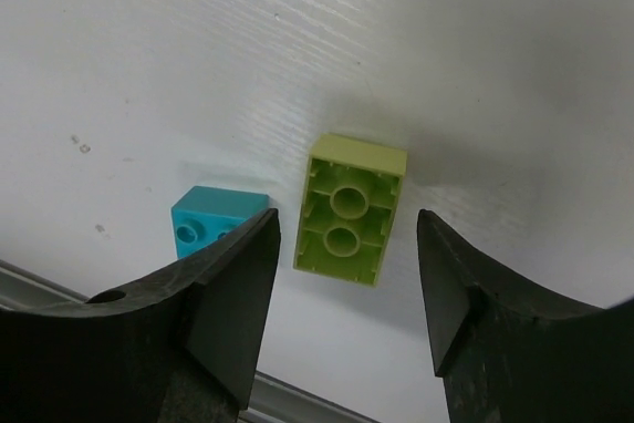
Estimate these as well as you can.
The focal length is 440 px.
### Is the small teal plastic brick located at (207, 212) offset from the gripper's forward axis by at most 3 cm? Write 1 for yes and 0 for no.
0

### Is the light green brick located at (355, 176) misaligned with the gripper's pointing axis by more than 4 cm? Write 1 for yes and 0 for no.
0

